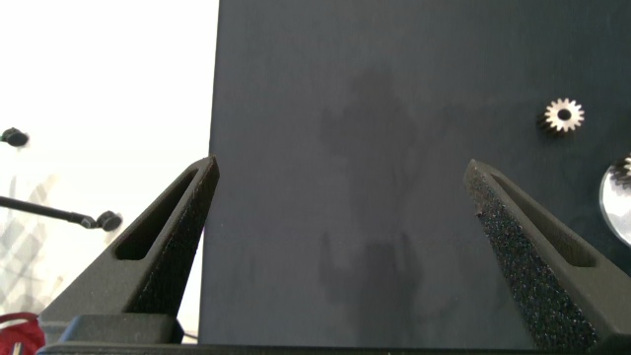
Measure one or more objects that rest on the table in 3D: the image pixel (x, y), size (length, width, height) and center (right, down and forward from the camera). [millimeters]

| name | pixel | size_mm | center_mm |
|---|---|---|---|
| small metal gear | [562, 115] | [47, 43, 28] | [305, -75, 401] |

